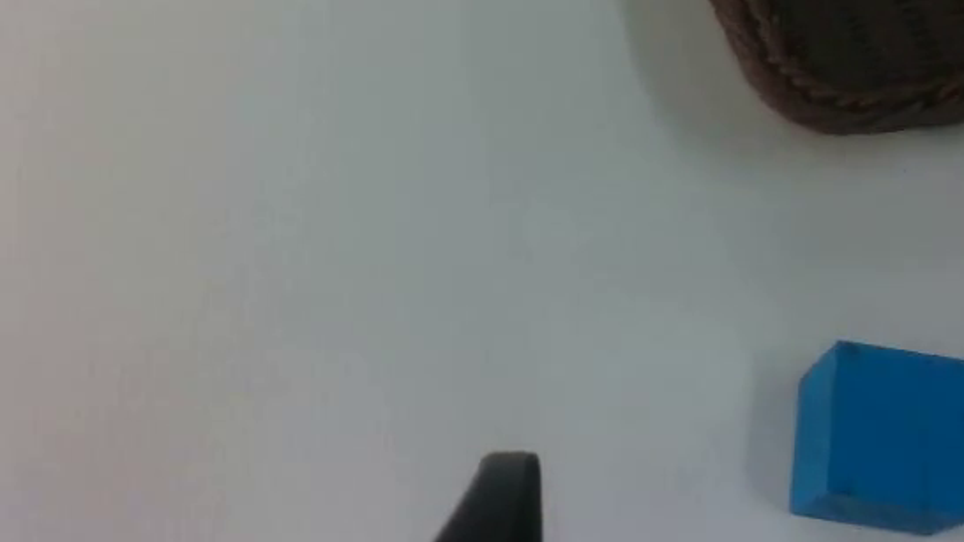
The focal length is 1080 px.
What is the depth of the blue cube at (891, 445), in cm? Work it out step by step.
Actual size ~ 5.9 cm
Edge pixels: (885, 528), (899, 350)
Size in the image = sqrt((899 - 885)**2 + (528 - 350)**2) = 179 px
Depth = focal length * actual size / size in the image = 1080 * 5.9 / 179 = 35.6 cm
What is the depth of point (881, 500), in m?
0.333
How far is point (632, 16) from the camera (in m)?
0.453
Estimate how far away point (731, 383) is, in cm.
39.1
